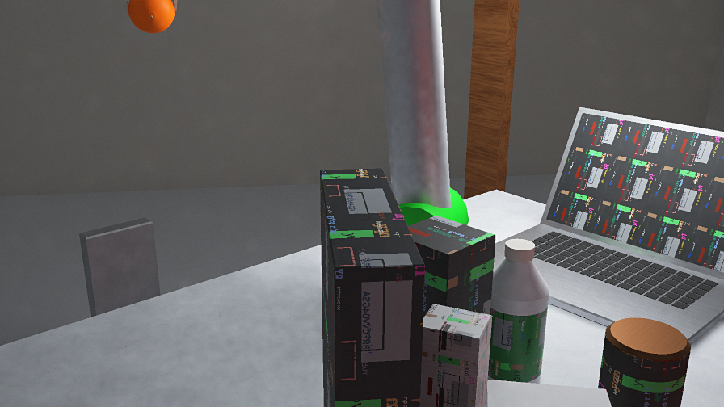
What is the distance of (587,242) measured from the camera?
1.115 m

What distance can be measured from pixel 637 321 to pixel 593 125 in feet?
1.835

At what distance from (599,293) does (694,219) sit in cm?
20.9

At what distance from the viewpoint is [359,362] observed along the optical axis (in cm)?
43.4

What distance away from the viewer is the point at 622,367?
64.0 cm

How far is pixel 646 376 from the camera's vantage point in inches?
24.79

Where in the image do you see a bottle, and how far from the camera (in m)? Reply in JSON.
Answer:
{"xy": [518, 316], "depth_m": 0.721}

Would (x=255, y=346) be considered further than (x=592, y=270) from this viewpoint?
No

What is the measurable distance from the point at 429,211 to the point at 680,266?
1.367 feet

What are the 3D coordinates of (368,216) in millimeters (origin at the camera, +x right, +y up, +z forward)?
(4, -9, 490)

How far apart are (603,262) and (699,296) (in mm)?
144

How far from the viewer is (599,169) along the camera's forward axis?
1146 millimetres

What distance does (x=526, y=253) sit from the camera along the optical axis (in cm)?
71.8

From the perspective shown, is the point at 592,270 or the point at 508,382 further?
the point at 592,270

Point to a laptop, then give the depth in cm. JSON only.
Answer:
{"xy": [635, 224], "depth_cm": 109.0}

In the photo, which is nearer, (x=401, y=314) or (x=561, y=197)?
(x=401, y=314)

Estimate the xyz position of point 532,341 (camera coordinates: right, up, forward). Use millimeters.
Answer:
(176, -142, 733)

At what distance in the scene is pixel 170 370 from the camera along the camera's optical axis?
0.795m

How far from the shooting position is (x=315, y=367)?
80.2 cm
